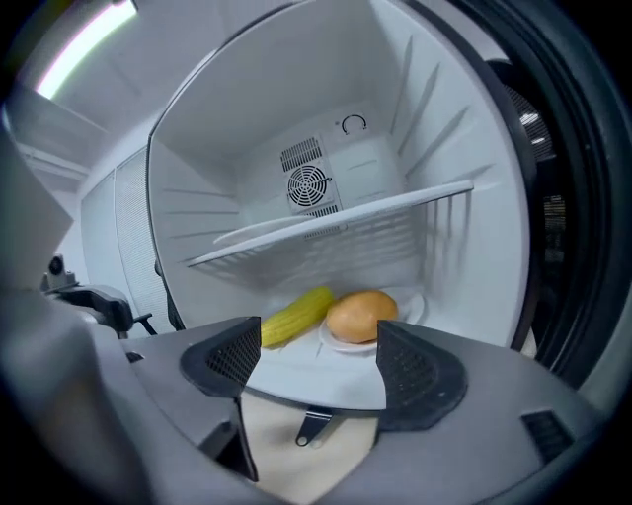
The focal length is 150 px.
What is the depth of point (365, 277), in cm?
27.4
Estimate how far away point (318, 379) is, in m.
0.14
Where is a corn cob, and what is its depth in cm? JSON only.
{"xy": [308, 309], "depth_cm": 24.4}
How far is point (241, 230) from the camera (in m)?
0.15
